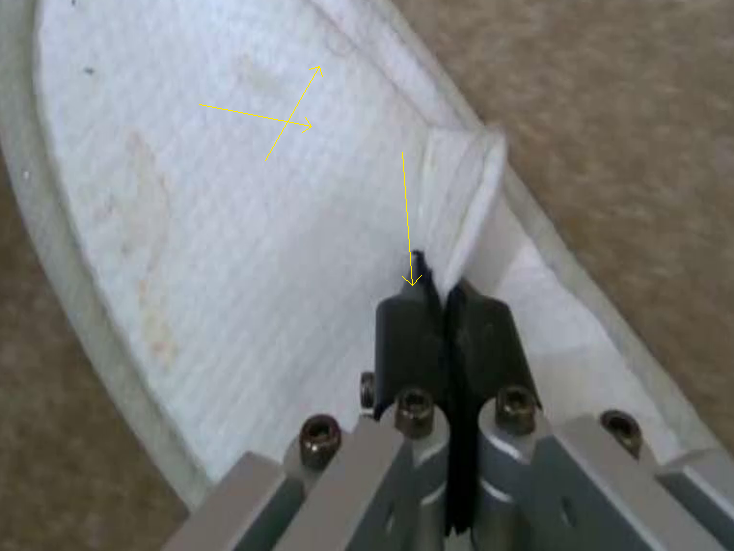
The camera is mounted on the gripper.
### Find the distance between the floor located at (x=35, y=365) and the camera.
17.0 cm.

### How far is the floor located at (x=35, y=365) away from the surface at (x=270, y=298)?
8.8 cm.

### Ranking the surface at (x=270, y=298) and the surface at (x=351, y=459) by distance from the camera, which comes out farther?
The surface at (x=270, y=298).

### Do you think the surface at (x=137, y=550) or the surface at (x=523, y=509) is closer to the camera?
The surface at (x=523, y=509).

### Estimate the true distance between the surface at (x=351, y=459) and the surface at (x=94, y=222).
13.5 cm.

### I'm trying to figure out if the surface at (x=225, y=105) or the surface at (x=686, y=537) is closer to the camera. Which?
The surface at (x=686, y=537).

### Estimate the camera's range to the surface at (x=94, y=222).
16.9 cm.

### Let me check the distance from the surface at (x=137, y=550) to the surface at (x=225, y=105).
11.2 cm.

